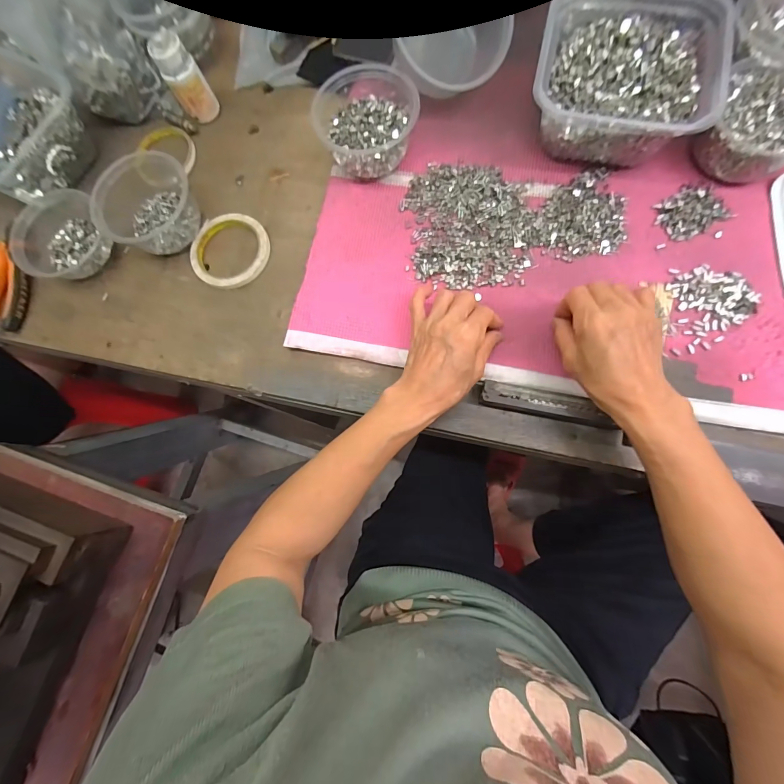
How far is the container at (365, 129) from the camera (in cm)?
42.5
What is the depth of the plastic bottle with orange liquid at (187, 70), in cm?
46.7
